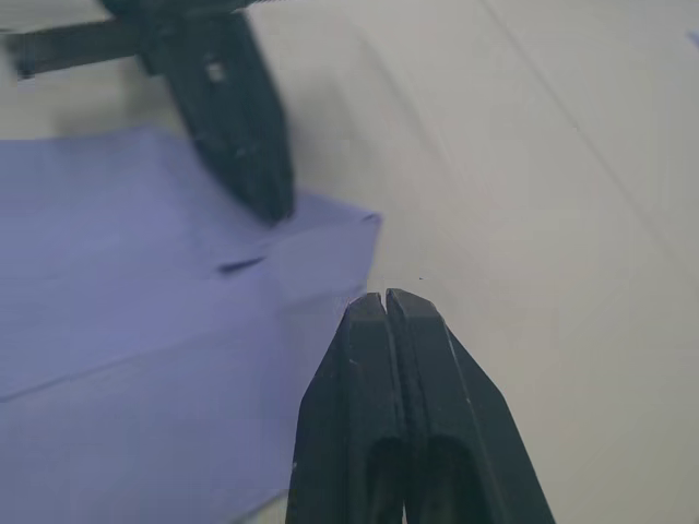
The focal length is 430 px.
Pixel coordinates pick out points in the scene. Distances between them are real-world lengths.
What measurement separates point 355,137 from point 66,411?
0.154 meters

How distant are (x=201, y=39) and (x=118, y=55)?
0.087 feet

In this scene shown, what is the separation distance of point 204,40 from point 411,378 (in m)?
0.130

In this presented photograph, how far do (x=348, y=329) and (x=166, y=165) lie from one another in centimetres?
11.8

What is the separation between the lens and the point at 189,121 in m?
0.135

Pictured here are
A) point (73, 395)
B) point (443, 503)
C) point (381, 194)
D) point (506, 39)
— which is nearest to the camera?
point (443, 503)

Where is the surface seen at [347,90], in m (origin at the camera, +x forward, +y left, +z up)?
(0.217, 0.001, 0.086)

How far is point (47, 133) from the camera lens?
0.154 metres

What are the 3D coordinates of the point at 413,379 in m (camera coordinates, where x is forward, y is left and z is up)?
(0.064, -0.010, -0.018)

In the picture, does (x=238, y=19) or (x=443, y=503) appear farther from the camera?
(x=238, y=19)

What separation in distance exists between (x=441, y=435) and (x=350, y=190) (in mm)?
137

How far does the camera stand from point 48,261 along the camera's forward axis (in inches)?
5.43

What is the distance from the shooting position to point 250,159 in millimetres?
138

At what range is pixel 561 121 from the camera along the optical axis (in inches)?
10.63

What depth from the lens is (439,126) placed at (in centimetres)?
22.7

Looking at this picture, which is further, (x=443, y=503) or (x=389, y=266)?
(x=389, y=266)

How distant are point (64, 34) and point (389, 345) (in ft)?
0.461

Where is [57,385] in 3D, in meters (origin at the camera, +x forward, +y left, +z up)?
(0.127, 0.088, -0.038)

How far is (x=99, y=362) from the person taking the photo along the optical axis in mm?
132

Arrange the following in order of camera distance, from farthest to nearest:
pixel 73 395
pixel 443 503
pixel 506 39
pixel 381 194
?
pixel 506 39 → pixel 381 194 → pixel 73 395 → pixel 443 503

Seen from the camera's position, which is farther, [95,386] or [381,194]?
[381,194]

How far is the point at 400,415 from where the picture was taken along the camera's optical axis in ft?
0.198

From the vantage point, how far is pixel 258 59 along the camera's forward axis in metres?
0.146
